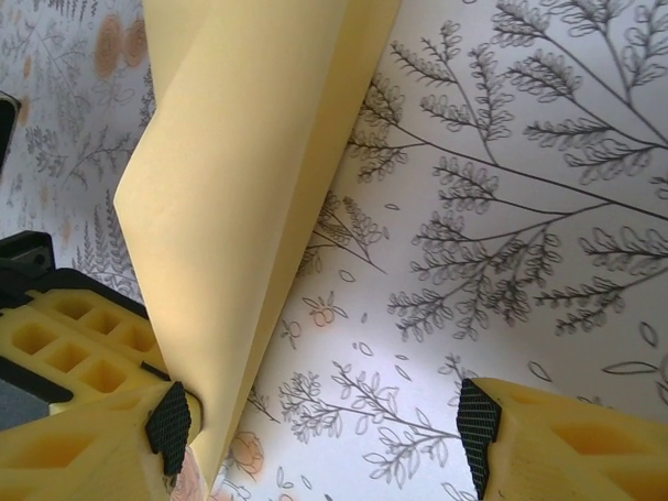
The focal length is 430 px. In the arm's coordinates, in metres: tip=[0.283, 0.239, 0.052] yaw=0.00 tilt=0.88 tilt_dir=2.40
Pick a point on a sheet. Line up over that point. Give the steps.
Sheet: pixel (569, 197)
Spot straight below the gripper: (416, 370)
Error right in the image ≈ 0.043 m
Error up in the image ≈ 0.044 m
Image right, in the arm's axes = (cos(yaw), sin(yaw)) = (cos(0.00), sin(0.00)) = (1.000, 0.000)
Image up, in the arm's axes = (-sin(yaw), cos(yaw)) = (0.000, 1.000)
Move = error right × image right + error up × image up = 0.043 × (1.000, 0.000) + 0.044 × (0.000, 1.000) = (0.043, 0.044) m
Goal = tip + move = (0.283, 0.239) + (0.043, 0.044) = (0.326, 0.283) m
Distance to move = √(0.043² + 0.044²) = 0.062 m
Lined up before the move (within 0.02 m)? 0.062 ≥ 0.02, so no
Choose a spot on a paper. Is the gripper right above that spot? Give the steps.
Paper: pixel (231, 170)
Spot straight below the gripper: (416, 370)
Error right in the image ≈ -0.020 m
Error up in the image ≈ 0.053 m
Image right, in the arm's axes = (cos(yaw), sin(yaw)) = (cos(0.00), sin(0.00)) = (1.000, 0.000)
Image up, in the arm's axes = (-sin(yaw), cos(yaw)) = (0.000, 1.000)
Move = error right × image right + error up × image up = -0.020 × (1.000, 0.000) + 0.053 × (0.000, 1.000) = (-0.020, 0.053) m
Goal = tip + move = (0.283, 0.239) + (-0.020, 0.053) = (0.263, 0.292) m
Distance to move = √((-0.020)² + 0.053²) = 0.057 m
Lined up (within 0.02 m)? 0.057 ≥ 0.02, so no
